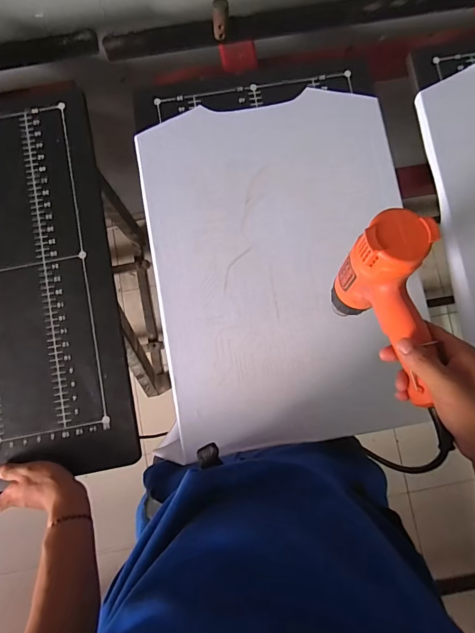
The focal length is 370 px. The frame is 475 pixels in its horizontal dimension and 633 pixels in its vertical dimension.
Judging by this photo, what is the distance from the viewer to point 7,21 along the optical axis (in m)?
0.61

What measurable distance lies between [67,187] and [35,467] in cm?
41.8

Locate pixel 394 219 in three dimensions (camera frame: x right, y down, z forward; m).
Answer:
(0.148, -0.092, 0.346)

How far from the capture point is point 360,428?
553mm

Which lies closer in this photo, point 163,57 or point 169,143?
point 169,143

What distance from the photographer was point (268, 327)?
22.13 inches

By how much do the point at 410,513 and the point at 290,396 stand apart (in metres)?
1.22

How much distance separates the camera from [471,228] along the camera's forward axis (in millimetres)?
628

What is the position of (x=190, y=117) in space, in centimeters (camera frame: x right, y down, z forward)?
(-7.6, -32.4, 58.9)

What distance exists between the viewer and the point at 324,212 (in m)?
0.57

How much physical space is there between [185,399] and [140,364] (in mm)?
546

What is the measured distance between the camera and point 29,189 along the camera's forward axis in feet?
1.88

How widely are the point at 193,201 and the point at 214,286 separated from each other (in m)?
0.14

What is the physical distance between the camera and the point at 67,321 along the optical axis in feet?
1.83

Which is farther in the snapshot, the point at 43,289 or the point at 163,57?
the point at 163,57

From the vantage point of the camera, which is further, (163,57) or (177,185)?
(163,57)

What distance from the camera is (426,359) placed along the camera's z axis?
32.5 cm

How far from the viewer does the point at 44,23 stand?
63.7 centimetres

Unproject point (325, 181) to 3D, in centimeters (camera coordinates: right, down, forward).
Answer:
(13.9, -21.3, 57.7)

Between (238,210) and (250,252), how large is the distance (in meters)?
0.07

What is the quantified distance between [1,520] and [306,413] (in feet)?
6.23
